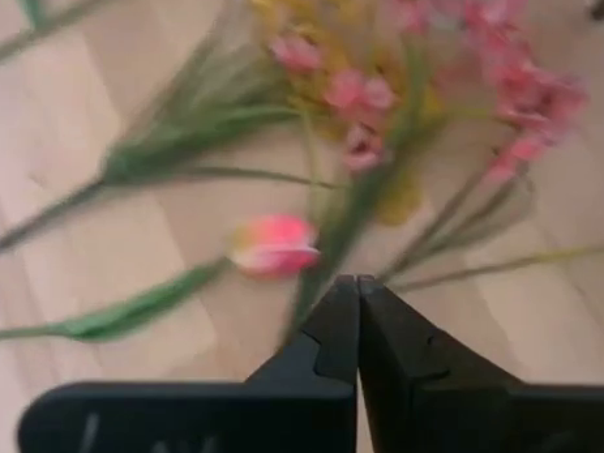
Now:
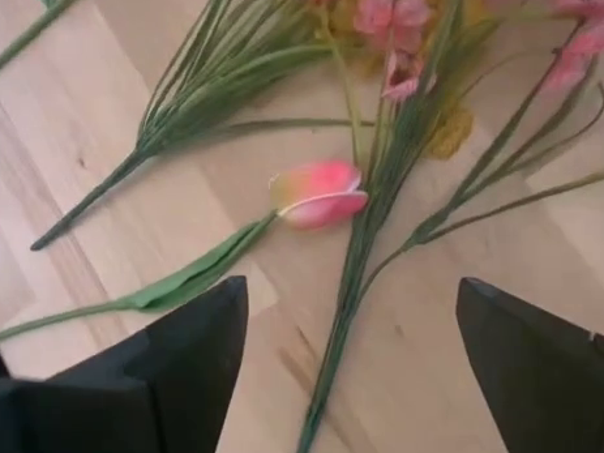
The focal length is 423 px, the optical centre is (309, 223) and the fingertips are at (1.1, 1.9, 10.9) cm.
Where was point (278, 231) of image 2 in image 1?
[228, 275]
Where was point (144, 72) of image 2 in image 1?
[117, 102]
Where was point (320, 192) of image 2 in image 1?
[273, 244]
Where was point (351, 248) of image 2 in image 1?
[296, 300]
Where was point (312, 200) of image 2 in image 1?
[265, 251]
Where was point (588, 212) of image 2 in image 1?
[512, 292]
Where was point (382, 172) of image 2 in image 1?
[335, 232]
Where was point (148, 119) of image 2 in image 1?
[114, 149]
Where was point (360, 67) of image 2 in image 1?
[325, 133]
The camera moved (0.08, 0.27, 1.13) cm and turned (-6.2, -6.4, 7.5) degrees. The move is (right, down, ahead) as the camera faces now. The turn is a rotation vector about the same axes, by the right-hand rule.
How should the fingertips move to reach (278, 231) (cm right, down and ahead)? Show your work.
Same point in image 1: (228, 275)
Lens distortion: small
Corrected for the turn = (228, 275) rotated by (6.2, 6.4, -7.5) degrees = (281, 235)
Shift in y = 235 - 231 = 4 px, too small to triangulate
Estimated depth ~ 23.5 cm
Right of the camera = (x - centre x) * depth / focal length = (278 - 309) * 23.5 / 423 = -1.7 cm
Down from the camera = (y - centre y) * depth / focal length = (231 - 223) * 23.5 / 423 = 0.4 cm
From the fingertips = (right, down, depth) - fingertips = (-1.7, 0.4, 23.5) - (1.1, 1.9, 10.9) = (-2.8, -1.5, 12.6) cm
Is that point where the fingertips would close? no
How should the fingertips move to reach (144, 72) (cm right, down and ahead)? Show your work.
Same point in image 1: (117, 102)
Lens distortion: small
Corrected for the turn = (117, 102) rotated by (6.2, 6.4, -7.5) degrees = (149, 81)
Shift in y = 81 - 72 = 9 px, too small to triangulate
Estimated depth ~ 25.6 cm
Right of the camera = (x - centre x) * depth / focal length = (144 - 309) * 25.6 / 423 = -10.0 cm
Down from the camera = (y - centre y) * depth / focal length = (72 - 223) * 25.6 / 423 = -9.1 cm
From the fingertips = (right, down, depth) - fingertips = (-10.0, -9.1, 25.6) - (1.1, 1.9, 10.9) = (-11.1, -11.0, 14.7) cm
Is that point where the fingertips would close? no
